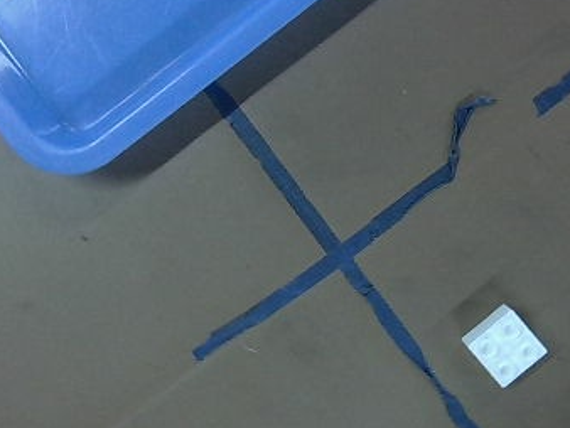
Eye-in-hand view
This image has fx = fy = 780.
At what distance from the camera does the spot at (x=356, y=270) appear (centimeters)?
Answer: 44.1
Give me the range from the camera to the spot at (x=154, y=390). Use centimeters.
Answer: 45.2
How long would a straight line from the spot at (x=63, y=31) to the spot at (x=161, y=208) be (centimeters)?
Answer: 10.8
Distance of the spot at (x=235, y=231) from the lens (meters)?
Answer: 0.443
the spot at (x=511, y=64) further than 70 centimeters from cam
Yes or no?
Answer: no
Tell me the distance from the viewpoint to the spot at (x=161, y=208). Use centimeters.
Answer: 44.4
